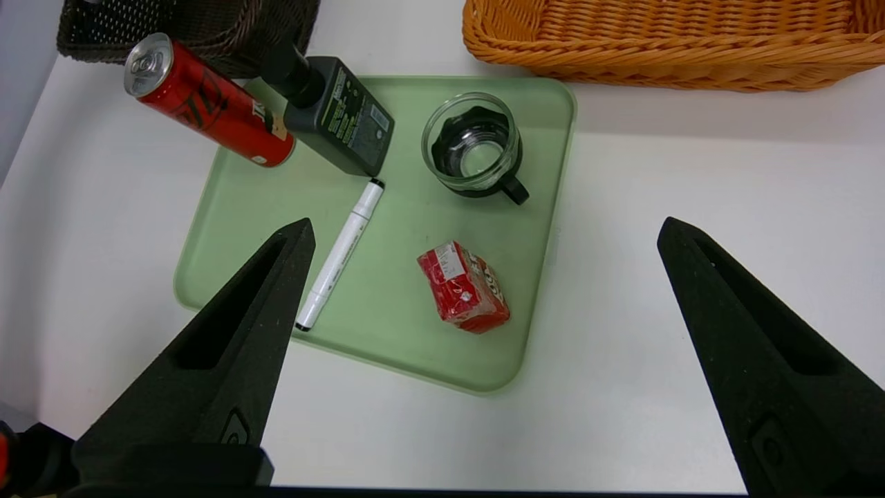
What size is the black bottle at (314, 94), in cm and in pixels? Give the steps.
Real size ≈ 13.5 cm
Edges: (272, 48), (380, 168)
Size in the image = √((380 − 272)² + (168 − 48)²) = 161 px
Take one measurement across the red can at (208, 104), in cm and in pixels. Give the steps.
Real size ≈ 5.2 cm
Edges: (194, 129), (225, 77)
Size in the image = √((225 − 194)² + (129 − 77)²) = 61 px
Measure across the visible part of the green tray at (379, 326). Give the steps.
Real size ≈ 27.1 cm
Edges: (401, 371), (480, 79)
Size in the image = √((480 − 401)² + (371 − 79)²) = 302 px
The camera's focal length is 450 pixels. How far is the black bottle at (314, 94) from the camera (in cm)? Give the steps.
Depth = focal length × real size ÷ size in the image = 450 × 13.5 ÷ 161 = 37.7 cm
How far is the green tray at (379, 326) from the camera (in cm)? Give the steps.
Depth = focal length × real size ÷ size in the image = 450 × 27.1 ÷ 302 = 40.4 cm
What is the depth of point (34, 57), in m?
0.687
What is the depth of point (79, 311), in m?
0.513
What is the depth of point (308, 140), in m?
0.365
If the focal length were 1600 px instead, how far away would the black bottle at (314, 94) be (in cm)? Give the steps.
Depth = focal length × real size ÷ size in the image = 1600 × 13.5 ÷ 161 = 134.2 cm
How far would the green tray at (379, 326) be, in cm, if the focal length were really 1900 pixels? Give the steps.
Depth = focal length × real size ÷ size in the image = 1900 × 27.1 ÷ 302 = 170.5 cm
